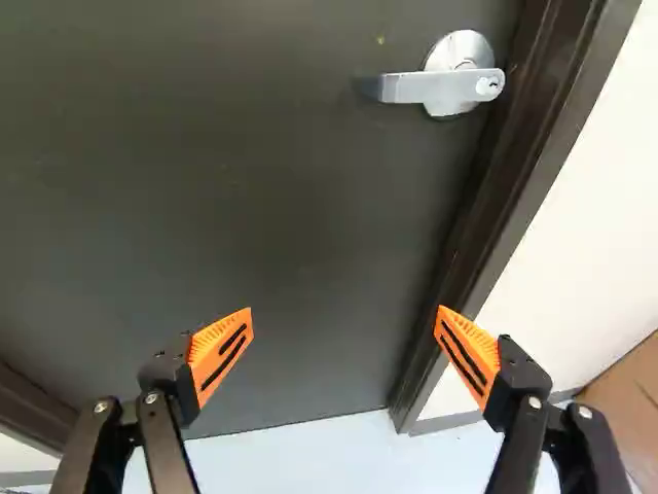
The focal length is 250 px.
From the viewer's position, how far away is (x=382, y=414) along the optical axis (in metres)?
0.934

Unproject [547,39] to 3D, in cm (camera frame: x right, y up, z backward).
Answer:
(21.5, 22.5, -24.0)

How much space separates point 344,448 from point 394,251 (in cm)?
79.0

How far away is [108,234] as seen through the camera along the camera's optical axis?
0.350 metres

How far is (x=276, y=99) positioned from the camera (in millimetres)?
282

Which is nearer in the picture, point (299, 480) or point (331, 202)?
point (331, 202)

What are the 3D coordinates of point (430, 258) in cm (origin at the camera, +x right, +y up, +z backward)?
(17.9, 0.0, -47.5)

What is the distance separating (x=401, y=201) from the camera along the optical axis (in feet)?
1.262

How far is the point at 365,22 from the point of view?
24.9 centimetres

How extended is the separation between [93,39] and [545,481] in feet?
4.702

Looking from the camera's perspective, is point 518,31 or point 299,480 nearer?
point 518,31

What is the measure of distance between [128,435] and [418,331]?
0.601m

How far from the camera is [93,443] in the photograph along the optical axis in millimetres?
85

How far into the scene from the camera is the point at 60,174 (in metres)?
0.296

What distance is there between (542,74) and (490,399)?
329 millimetres

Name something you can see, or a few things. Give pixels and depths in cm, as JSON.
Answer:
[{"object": "lever handle", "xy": [442, 82], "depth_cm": 22.9}]

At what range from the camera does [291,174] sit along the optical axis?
1.105 feet

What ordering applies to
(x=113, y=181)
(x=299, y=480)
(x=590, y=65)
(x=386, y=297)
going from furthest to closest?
1. (x=299, y=480)
2. (x=386, y=297)
3. (x=113, y=181)
4. (x=590, y=65)
